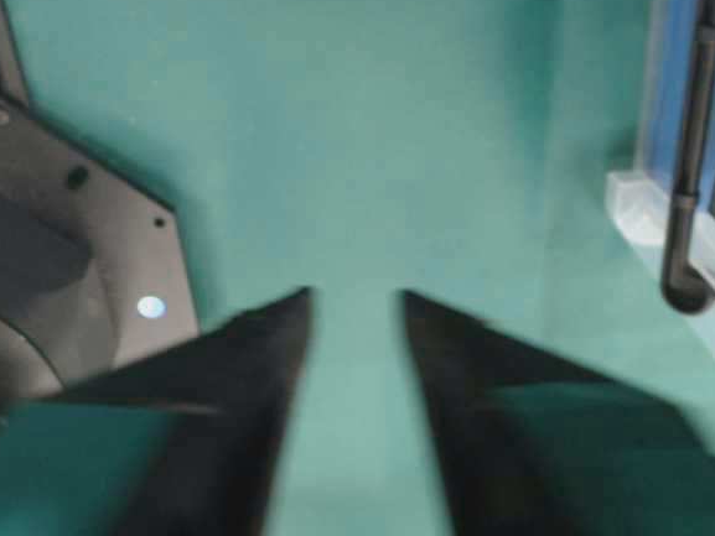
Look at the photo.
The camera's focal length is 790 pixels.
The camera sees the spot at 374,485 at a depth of 47 cm.
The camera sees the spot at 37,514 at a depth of 9 cm.
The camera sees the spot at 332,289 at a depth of 40 cm.
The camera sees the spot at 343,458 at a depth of 46 cm.
